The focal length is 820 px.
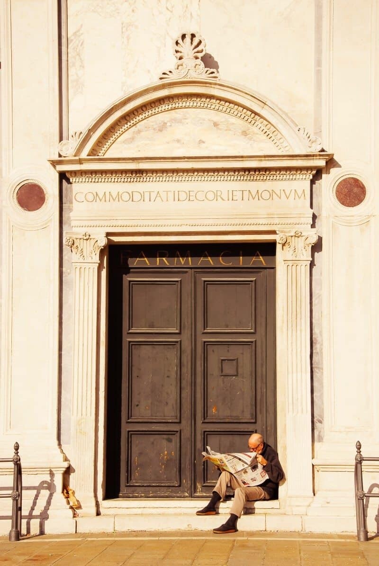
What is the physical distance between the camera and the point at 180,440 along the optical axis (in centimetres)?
1020

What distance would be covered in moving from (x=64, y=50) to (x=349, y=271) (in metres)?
4.50

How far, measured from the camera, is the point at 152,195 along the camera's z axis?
10109mm

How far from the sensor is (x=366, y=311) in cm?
985

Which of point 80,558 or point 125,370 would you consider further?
point 125,370

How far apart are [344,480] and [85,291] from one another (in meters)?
3.81

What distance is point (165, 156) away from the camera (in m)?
10.0

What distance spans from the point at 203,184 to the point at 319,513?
4113mm

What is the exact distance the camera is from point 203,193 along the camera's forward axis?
10078 millimetres

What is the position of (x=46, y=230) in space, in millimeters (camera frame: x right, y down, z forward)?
(-1775, -645, 10211)

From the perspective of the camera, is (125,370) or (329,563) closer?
(329,563)

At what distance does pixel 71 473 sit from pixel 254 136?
15.3 ft

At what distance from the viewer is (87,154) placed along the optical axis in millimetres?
10117

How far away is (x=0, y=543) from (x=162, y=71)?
586 centimetres

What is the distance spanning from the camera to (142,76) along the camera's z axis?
10.3 meters

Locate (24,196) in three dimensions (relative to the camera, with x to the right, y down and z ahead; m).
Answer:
(-2.05, -1.07, 10.25)

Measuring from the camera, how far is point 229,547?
8547 mm

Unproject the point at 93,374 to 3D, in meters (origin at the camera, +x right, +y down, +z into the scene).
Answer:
(-1.16, 1.10, 9.95)

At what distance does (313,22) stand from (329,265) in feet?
9.90

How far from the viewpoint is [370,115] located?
32.9 feet
